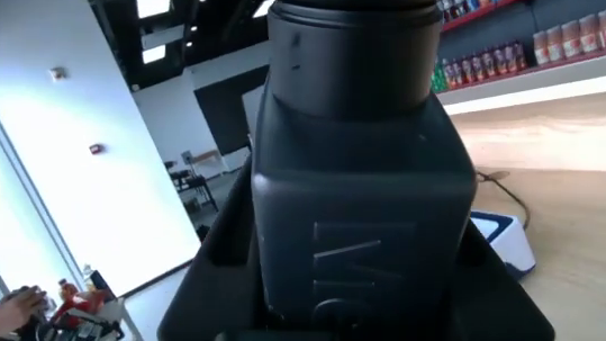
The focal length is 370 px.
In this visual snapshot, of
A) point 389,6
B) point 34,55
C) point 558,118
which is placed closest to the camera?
point 389,6

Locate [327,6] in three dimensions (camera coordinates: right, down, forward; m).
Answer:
(0.004, -0.026, 0.058)

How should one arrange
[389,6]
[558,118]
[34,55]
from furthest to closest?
[34,55] → [558,118] → [389,6]

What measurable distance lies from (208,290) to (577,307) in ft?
1.55

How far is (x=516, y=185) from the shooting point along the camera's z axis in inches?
27.50

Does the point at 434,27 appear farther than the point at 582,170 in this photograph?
No

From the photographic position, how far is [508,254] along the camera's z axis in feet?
1.43

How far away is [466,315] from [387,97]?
0.04 meters

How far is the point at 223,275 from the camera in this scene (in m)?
0.08

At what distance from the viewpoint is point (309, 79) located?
0.211 ft

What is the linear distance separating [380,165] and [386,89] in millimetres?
14

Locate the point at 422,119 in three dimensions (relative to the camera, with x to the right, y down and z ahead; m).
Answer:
(0.022, -0.009, 0.068)

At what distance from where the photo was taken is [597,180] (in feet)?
1.93

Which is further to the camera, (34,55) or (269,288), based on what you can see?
(34,55)

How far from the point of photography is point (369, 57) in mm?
60

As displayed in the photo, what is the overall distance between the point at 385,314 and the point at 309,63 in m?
0.05

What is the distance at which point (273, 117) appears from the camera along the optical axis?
68mm

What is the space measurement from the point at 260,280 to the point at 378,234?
2.8cm

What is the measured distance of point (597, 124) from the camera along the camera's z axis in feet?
1.85

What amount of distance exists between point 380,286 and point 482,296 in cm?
2.2

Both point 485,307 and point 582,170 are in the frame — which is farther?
point 582,170

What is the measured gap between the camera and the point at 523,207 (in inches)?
24.69

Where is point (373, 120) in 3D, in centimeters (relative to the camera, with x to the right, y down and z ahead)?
(1.3, -0.9, 6.6)
